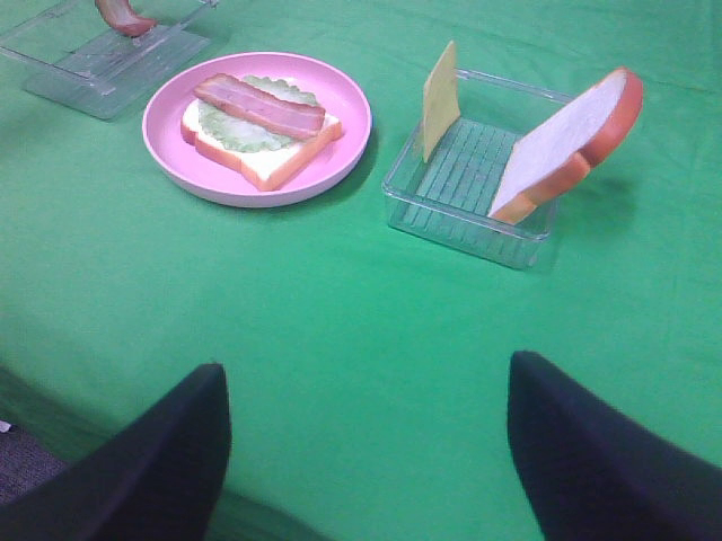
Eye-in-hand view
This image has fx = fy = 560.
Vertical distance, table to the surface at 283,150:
25 mm
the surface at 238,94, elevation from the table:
38 mm
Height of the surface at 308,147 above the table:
20 mm
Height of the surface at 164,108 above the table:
21 mm
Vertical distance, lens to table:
350 mm
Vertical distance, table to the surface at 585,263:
0 mm
